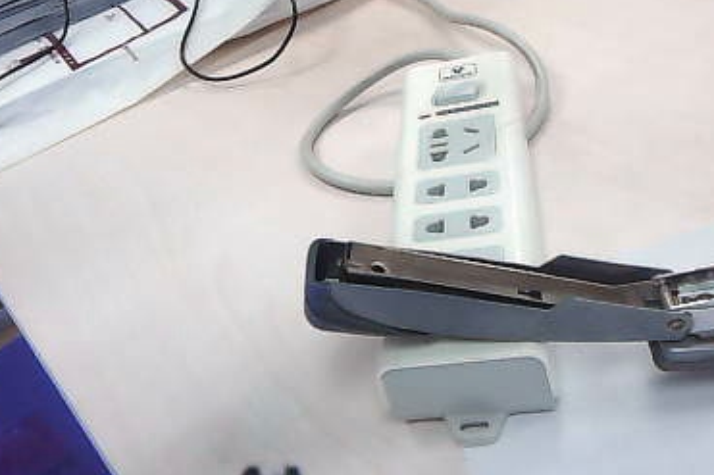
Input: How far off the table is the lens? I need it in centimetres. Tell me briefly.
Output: It's 24.8 cm up.
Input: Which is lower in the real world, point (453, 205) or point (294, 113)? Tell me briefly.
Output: It's point (294, 113).
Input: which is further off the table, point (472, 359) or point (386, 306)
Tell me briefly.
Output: It's point (386, 306).
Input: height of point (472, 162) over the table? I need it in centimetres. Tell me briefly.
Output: Its height is 4.0 cm.
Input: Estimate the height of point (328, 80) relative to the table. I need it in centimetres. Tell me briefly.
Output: It's 0.0 cm up.
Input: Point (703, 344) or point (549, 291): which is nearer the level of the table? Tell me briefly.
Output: Point (703, 344) is lower.
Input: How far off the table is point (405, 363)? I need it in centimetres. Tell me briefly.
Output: Its height is 3.6 cm.
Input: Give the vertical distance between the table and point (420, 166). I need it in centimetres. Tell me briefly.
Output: It's 4.0 cm up.
